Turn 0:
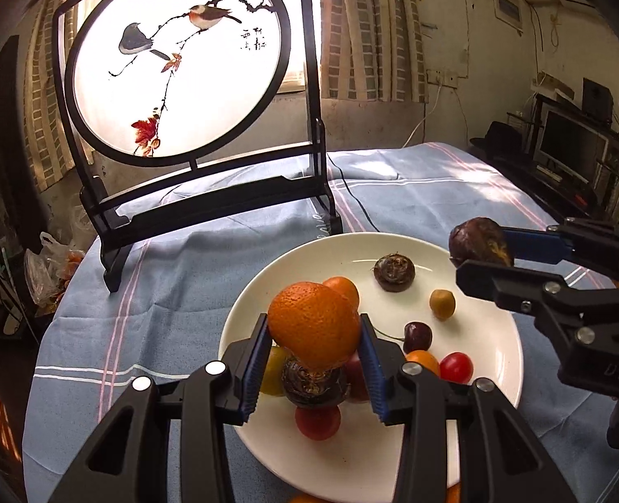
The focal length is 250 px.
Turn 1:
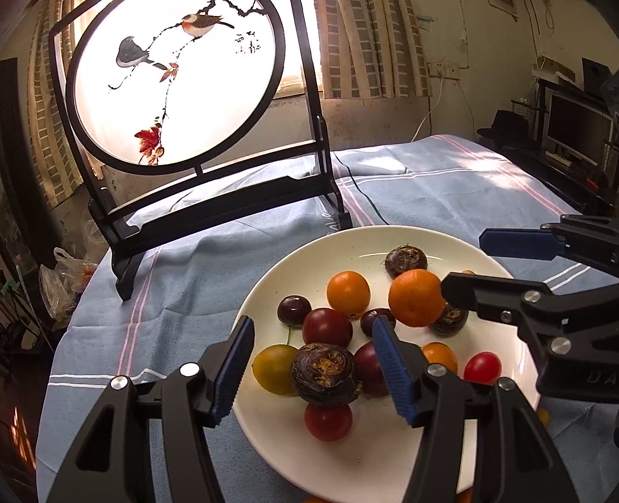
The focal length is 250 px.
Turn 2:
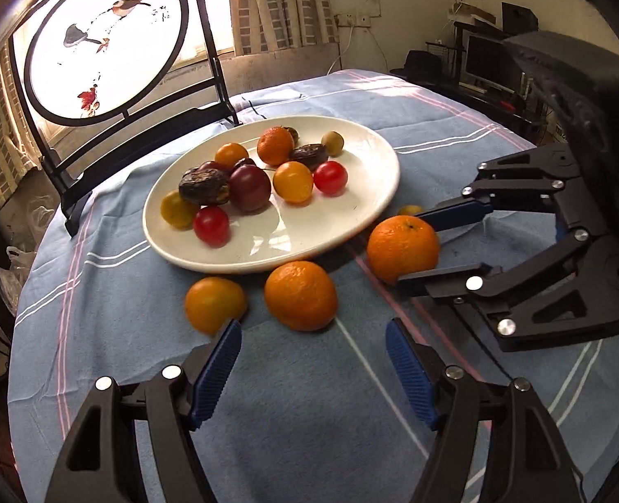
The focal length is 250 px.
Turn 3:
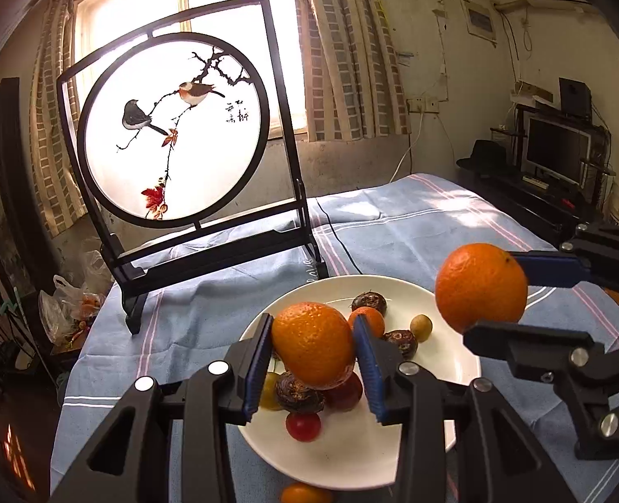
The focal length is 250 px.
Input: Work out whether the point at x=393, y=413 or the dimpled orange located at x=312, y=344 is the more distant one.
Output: the dimpled orange located at x=312, y=344
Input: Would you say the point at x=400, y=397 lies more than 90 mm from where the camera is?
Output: no
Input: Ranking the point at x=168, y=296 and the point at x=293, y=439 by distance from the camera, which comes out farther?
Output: the point at x=168, y=296
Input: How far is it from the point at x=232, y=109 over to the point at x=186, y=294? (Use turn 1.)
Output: approx. 234 mm
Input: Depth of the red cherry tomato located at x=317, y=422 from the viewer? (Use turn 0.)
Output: approx. 134 mm
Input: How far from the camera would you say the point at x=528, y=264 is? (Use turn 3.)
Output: approx. 88 mm
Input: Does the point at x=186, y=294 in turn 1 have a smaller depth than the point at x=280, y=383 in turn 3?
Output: no
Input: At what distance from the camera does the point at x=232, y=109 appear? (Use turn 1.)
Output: approx. 273 mm
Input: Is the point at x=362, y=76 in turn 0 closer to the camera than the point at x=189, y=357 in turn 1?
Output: no
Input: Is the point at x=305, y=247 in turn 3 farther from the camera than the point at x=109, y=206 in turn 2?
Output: yes
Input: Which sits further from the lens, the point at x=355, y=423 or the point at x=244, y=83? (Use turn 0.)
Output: the point at x=244, y=83
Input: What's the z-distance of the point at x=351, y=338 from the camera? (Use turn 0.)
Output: approx. 98 mm
